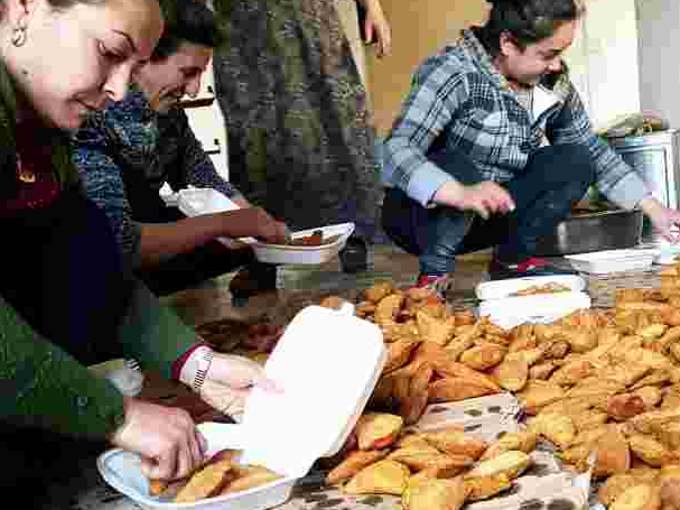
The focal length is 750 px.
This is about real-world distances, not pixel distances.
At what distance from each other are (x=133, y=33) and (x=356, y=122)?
2.14 meters

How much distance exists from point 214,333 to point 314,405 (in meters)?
0.87

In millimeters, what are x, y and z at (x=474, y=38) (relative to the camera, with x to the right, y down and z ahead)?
(371, -600, 2104)

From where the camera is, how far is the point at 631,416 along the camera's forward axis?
1.03 m

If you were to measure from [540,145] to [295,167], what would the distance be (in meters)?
0.93

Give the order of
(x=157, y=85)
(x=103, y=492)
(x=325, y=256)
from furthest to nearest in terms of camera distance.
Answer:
(x=325, y=256)
(x=157, y=85)
(x=103, y=492)

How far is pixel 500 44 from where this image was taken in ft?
6.81

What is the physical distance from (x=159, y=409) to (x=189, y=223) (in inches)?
37.6

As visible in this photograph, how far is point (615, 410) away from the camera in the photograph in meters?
1.03

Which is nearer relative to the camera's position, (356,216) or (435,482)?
(435,482)

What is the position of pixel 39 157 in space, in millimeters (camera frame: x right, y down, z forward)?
(-377, -122, 925)

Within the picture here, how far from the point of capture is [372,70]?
4059 mm

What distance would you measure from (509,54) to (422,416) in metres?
1.22

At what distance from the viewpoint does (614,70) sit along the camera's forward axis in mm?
3369

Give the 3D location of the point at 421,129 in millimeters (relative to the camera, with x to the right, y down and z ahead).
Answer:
(223, -345, 2077)

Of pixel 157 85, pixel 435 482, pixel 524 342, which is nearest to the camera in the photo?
pixel 435 482

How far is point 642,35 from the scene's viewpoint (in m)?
3.21

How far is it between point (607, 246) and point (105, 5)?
6.31 feet

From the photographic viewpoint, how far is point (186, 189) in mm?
2111

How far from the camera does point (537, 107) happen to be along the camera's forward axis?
2.21m

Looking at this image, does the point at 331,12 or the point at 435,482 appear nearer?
the point at 435,482

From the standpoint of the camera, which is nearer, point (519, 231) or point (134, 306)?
point (134, 306)

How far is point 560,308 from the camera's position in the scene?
1.60 meters
